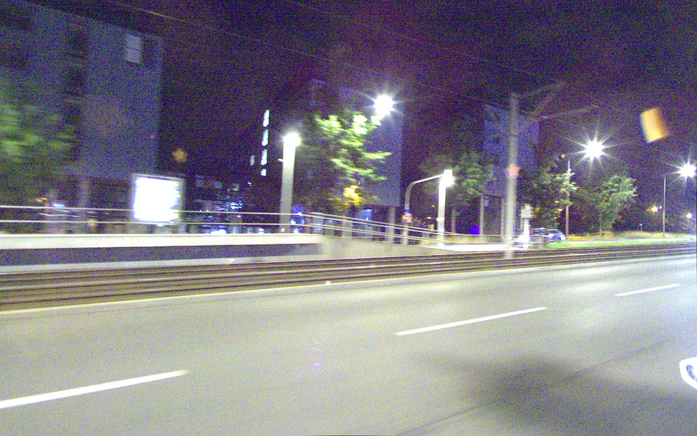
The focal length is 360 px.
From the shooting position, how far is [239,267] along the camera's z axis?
11337 millimetres

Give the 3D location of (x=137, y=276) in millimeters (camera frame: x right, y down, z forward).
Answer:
(-5741, 1444, 9607)

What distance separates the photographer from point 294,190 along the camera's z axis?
30.9 metres

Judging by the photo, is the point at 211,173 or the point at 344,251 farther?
the point at 211,173

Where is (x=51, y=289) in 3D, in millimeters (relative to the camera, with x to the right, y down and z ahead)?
(-6191, 1361, 7370)

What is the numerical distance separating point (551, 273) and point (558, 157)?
42.1 m

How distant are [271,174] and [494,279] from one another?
5096 centimetres

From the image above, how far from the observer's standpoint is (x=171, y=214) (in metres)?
14.4

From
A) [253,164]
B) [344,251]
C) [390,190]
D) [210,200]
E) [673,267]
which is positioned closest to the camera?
[673,267]

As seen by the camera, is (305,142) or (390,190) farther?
(390,190)

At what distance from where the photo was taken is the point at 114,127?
112ft

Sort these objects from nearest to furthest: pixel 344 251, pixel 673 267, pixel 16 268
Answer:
pixel 16 268 → pixel 673 267 → pixel 344 251

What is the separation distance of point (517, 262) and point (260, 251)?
9832 mm

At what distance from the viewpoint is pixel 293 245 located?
1535cm

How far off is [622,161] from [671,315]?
58.0 metres

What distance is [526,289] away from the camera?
790 cm

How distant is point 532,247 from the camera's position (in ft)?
71.3

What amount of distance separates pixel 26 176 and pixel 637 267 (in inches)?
1183

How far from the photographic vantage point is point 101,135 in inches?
1324

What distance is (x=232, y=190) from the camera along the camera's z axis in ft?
178

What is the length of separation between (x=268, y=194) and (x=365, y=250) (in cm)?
4215

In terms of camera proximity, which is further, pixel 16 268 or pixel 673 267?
pixel 673 267

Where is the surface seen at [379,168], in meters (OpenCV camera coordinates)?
(3.87, -6.80, 48.48)
